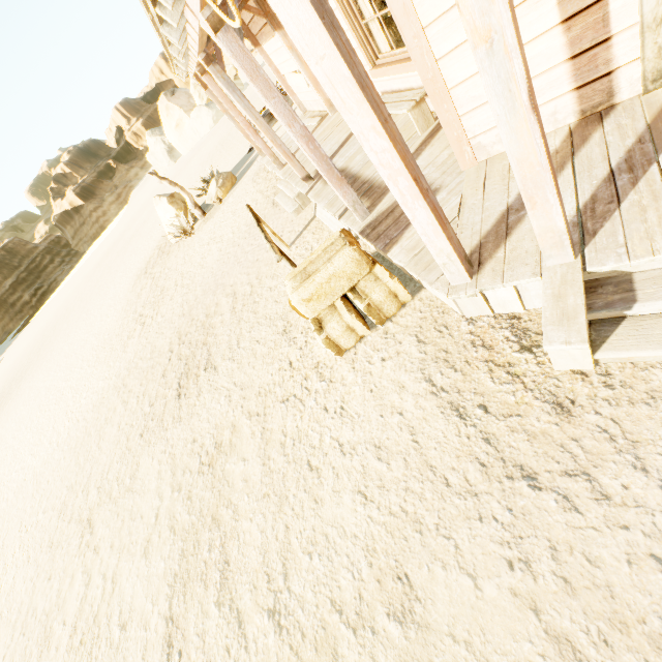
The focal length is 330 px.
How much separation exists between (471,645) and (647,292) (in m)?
2.43

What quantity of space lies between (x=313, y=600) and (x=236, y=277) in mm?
6361

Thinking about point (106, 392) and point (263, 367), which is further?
point (106, 392)

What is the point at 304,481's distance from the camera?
3.36 m

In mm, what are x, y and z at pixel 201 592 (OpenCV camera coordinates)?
(-1347, 2711, 3436)

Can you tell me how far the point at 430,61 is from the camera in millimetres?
2949

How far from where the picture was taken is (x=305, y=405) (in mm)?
3936

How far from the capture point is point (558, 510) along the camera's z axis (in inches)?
80.4

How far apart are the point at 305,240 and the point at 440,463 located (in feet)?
16.0

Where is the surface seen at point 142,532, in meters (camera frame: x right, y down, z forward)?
(-2.65, 2.83, 4.65)

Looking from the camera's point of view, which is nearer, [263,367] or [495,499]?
[495,499]

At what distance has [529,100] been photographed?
1635 mm

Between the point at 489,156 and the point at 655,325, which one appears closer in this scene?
the point at 655,325

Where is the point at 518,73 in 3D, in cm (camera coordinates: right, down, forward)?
(88, -121, 156)

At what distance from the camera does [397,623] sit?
88.4 inches

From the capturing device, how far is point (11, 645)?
5211 mm

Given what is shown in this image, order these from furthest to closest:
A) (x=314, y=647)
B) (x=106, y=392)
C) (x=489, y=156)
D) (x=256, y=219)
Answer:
(x=106, y=392), (x=256, y=219), (x=489, y=156), (x=314, y=647)

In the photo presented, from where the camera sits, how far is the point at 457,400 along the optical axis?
281 centimetres

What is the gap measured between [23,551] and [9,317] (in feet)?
307

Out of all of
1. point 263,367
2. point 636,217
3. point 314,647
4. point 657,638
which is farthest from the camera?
point 263,367

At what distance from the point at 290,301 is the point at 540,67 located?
10.2 ft

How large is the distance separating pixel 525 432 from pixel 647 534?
76cm

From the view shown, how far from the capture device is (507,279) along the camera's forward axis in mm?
2621
